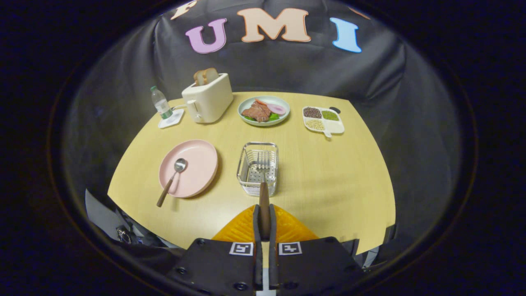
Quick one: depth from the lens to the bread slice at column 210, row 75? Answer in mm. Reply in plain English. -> Maybe 421 mm.
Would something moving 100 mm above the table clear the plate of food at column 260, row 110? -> Yes.
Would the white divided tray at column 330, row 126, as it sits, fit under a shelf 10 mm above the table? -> No.
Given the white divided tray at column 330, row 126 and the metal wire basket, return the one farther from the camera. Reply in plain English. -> The white divided tray sits farther back.
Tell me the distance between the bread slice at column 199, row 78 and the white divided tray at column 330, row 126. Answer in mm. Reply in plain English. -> Best guess: 565 mm.
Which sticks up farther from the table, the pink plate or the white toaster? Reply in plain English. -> The white toaster is taller.
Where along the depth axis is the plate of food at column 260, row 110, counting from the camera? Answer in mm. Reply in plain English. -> 474 mm.
